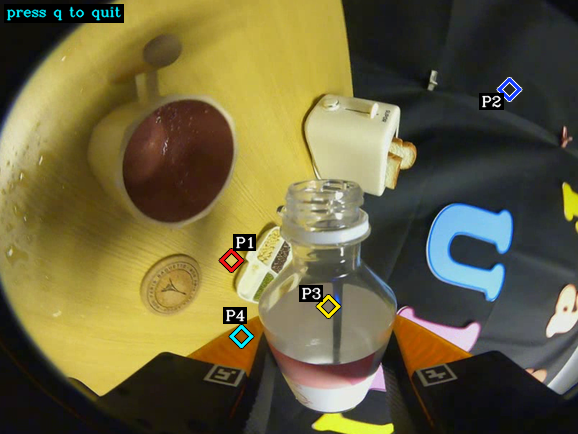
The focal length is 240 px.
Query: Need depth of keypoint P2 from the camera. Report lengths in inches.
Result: 20.8 in.
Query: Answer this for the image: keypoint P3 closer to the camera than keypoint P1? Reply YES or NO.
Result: YES.
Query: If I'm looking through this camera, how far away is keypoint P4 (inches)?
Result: 4.4 in.
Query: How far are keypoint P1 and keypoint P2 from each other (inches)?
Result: 50.4 in.
